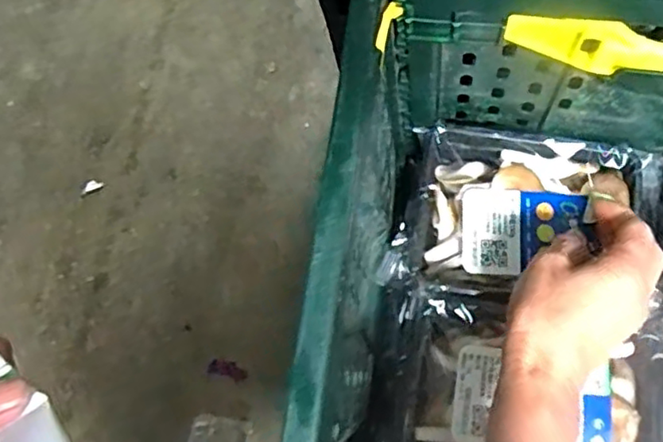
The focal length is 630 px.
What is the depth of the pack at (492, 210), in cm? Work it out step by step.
Endpoints: (407, 170), (640, 168)
Physical size: about 17.4 cm
Size in the image = sqrt((640 - 407)^2 + (170 - 168)^2) = 233 px
Depth = focal length * physical size / size in the image = 630 * 17.4 / 233 = 47.0 cm
